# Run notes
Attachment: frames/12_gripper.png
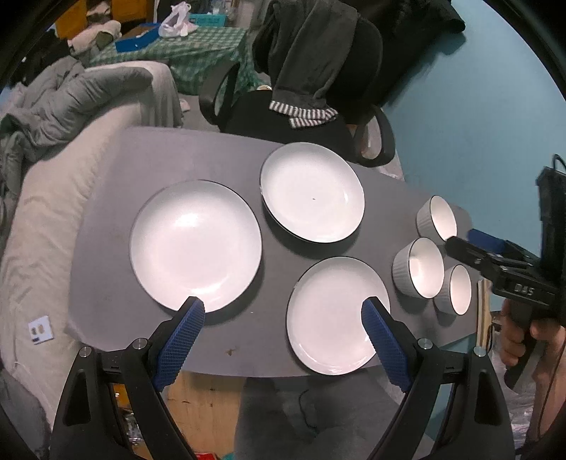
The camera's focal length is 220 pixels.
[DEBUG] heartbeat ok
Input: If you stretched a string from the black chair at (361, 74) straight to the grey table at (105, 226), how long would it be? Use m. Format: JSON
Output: {"result_m": 0.816}
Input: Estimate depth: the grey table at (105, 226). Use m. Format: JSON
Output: {"result_m": 0.235}
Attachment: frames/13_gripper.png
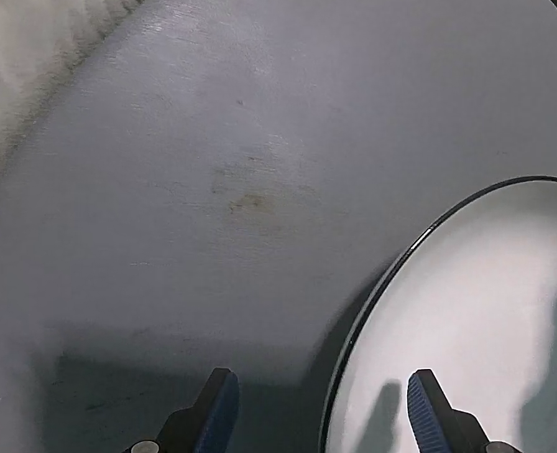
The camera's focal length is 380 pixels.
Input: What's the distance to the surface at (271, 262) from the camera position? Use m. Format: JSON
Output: {"result_m": 0.126}
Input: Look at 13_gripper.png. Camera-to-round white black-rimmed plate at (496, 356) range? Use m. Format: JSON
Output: {"result_m": 0.124}
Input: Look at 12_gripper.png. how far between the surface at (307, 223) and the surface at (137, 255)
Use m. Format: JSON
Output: {"result_m": 0.237}
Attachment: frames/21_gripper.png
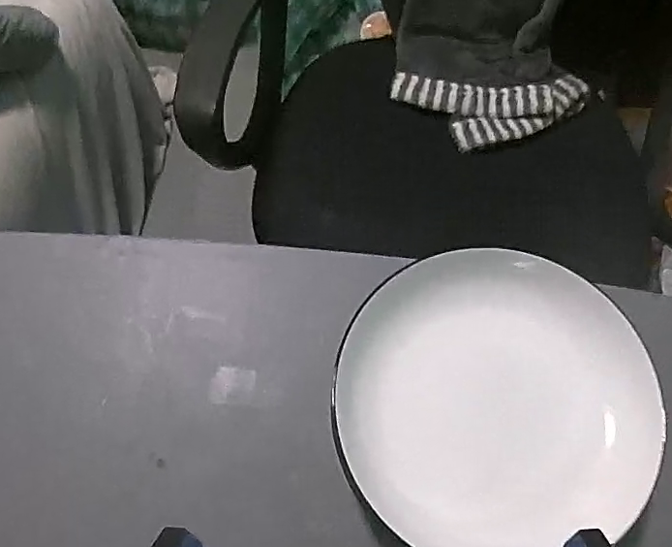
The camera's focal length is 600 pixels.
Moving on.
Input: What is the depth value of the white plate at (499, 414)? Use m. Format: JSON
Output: {"result_m": 0.297}
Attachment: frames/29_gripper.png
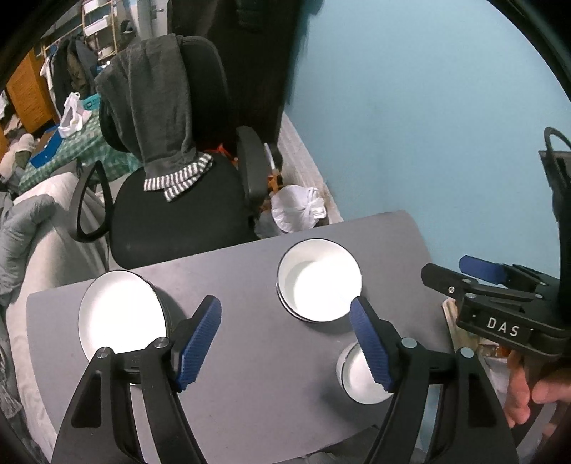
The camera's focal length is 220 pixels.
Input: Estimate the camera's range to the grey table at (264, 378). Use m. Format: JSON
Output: {"result_m": 0.278}
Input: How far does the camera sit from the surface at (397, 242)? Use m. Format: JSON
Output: {"result_m": 0.407}
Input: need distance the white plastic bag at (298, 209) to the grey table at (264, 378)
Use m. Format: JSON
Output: {"result_m": 0.614}
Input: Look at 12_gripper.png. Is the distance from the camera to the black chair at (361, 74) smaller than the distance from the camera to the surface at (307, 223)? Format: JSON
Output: {"result": false}
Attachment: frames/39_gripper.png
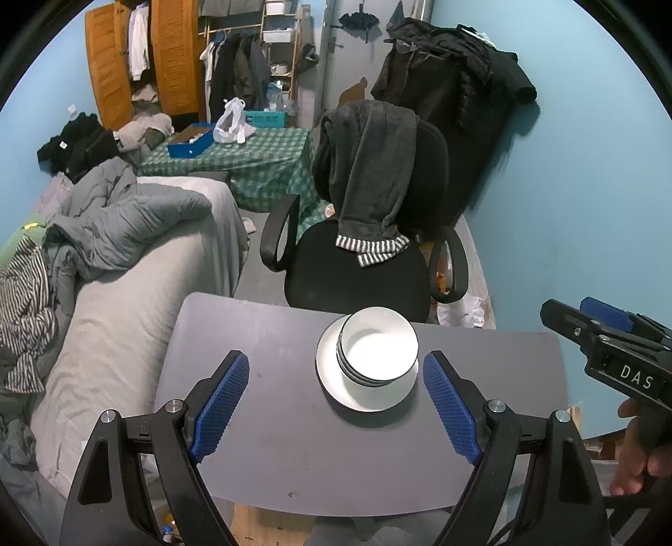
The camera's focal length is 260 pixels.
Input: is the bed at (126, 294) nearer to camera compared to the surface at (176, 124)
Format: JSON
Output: {"result": true}
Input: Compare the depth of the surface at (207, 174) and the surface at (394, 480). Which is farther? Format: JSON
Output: {"result": "surface at (207, 174)"}
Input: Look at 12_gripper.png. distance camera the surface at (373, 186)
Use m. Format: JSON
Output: {"result_m": 0.365}
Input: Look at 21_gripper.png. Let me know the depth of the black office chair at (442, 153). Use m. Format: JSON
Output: {"result_m": 0.681}
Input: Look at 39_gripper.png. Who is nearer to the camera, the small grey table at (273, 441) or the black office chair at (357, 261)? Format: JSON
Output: {"result": "small grey table"}
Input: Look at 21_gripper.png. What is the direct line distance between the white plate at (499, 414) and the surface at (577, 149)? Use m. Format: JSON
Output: {"result_m": 0.510}
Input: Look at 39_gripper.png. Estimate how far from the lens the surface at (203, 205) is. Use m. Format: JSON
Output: {"result_m": 0.828}
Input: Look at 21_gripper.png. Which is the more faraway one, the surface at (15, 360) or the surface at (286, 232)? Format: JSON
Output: {"result": "surface at (286, 232)"}
